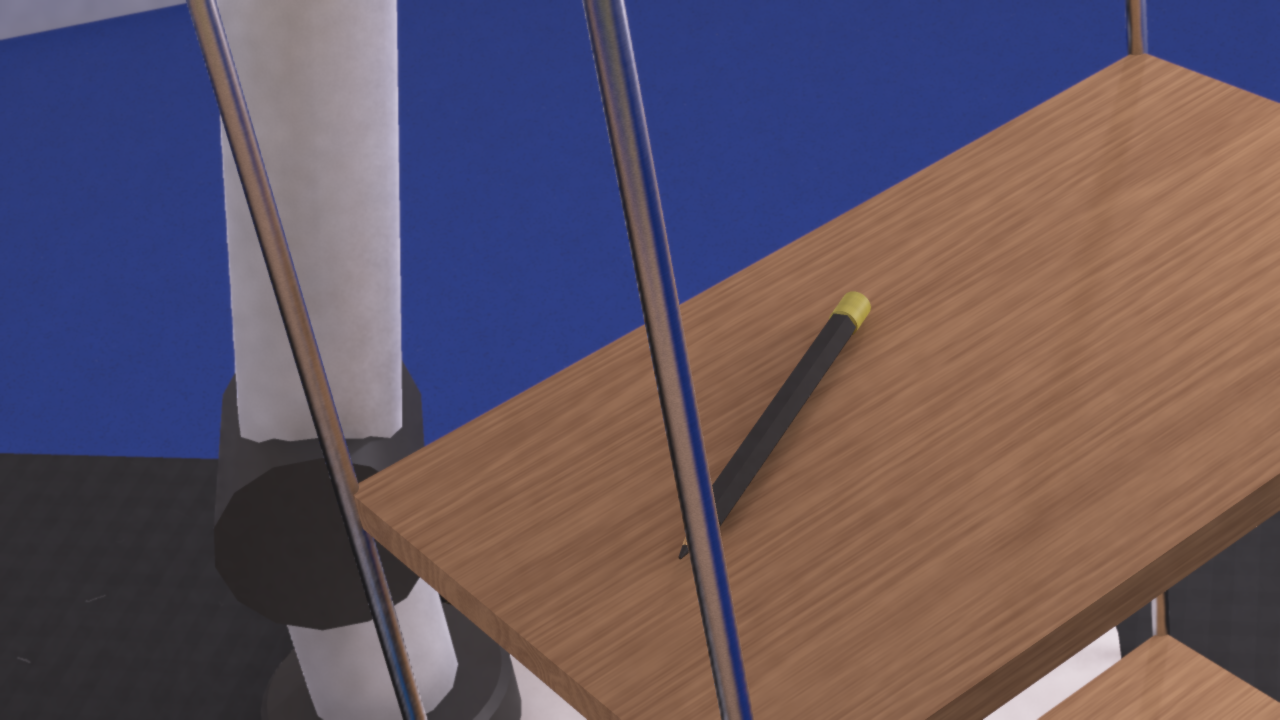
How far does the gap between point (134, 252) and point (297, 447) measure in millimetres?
2229

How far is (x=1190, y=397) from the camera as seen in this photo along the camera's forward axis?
715 mm

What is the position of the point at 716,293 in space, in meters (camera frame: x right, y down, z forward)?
(0.027, -0.024, 0.808)

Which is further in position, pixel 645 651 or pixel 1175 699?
pixel 1175 699

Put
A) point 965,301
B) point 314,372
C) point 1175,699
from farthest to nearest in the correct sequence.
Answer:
point 1175,699
point 965,301
point 314,372

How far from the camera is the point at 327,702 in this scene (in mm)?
1077

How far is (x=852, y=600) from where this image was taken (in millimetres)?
662

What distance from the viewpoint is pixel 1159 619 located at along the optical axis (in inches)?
42.11

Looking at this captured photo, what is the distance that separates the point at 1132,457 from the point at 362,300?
1.230ft

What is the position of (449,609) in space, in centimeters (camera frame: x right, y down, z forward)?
(-9.6, 12.6, 114.4)

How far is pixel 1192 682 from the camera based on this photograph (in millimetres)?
1047

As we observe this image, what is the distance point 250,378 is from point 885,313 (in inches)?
12.63

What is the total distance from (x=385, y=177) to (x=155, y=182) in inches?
95.96

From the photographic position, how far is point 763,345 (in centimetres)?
77.7

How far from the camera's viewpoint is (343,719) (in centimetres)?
107.8

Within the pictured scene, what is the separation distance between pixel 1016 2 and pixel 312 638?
2.461 m

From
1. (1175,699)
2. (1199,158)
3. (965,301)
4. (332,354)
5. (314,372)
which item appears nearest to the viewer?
(314,372)

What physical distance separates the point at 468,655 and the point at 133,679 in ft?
0.665

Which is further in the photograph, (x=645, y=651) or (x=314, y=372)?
(x=314, y=372)

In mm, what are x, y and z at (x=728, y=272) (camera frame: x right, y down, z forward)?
(111, -110, 2843)

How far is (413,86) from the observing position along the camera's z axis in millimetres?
3408

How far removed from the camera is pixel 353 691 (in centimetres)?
106.4

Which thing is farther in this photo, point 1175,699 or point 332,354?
point 1175,699
